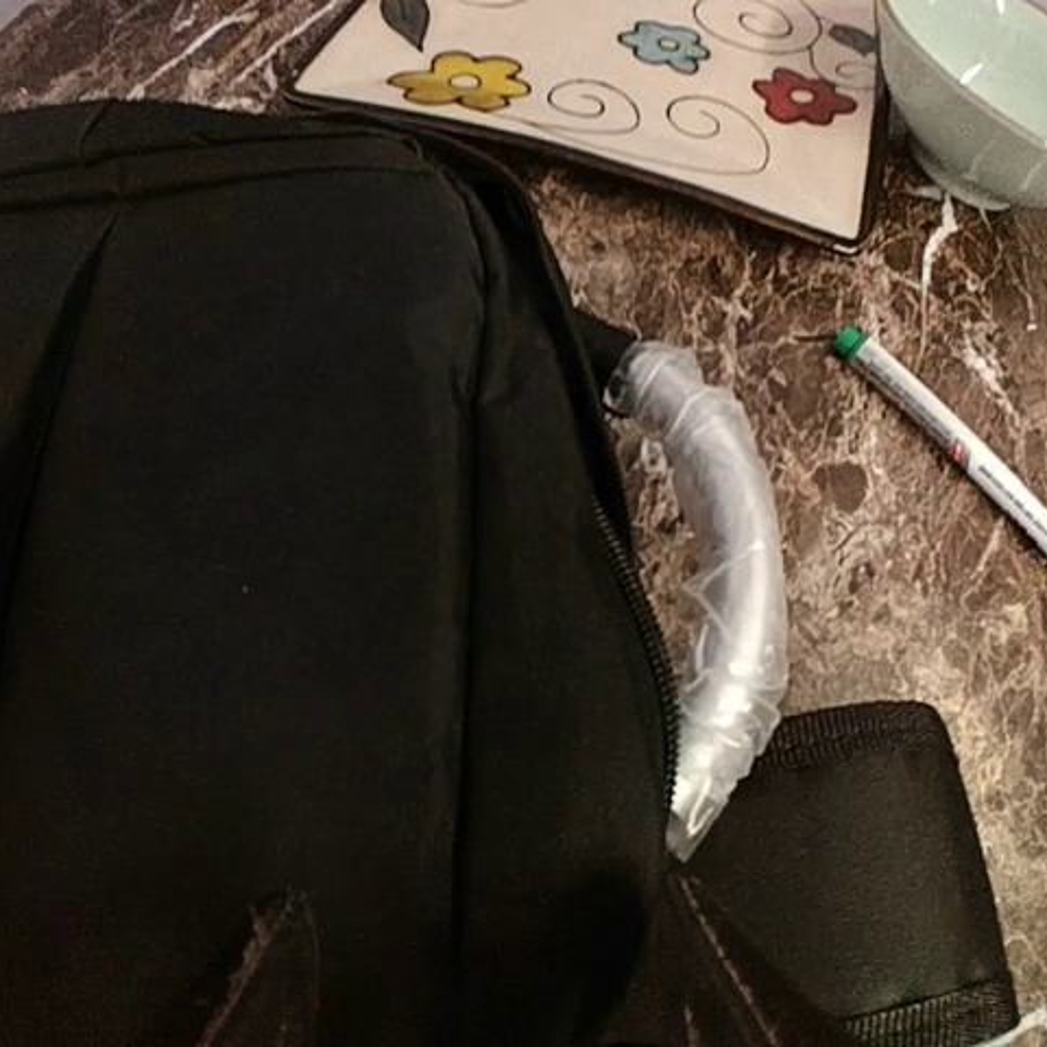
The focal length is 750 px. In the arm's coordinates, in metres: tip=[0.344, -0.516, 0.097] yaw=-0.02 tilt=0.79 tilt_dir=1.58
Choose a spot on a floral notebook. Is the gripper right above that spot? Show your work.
Floral notebook: at (740, 103)
Going straight down, the gripper lands at: (488, 904)
Error right in the picture ≈ 0.097 m
Error up in the picture ≈ 0.246 m
Picture right, in the arm's axes = (cos(yaw), sin(yaw)) = (cos(-0.02), sin(-0.02)) = (1.000, -0.020)
Picture up, in the arm's axes = (-sin(yaw), cos(yaw)) = (0.020, 1.000)
Move = error right · picture right + error up · picture up = 0.097 · (1.000, -0.020) + 0.246 · (0.020, 1.000) = (0.102, 0.244) m
Target = tip + move = (0.344, -0.516) + (0.102, 0.244) = (0.446, -0.272) m
Distance to move = √(0.102² + 0.244²) = 0.264 m
Lined up (within 0.02 m)? 0.264 ≥ 0.02, so no
